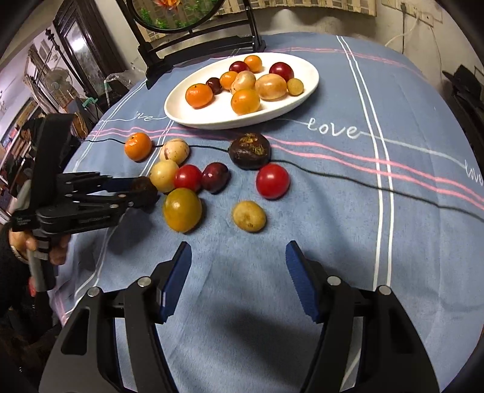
A gripper closing on the pale round fruit at [247, 214] needs an opening of about 29 mm.
The bright red fruit at [281, 68] sits 229 mm from the camera.
Measured in 3D, the distance from the bright red fruit at [281, 68] to the pale round fruit at [247, 214] is 231 mm.
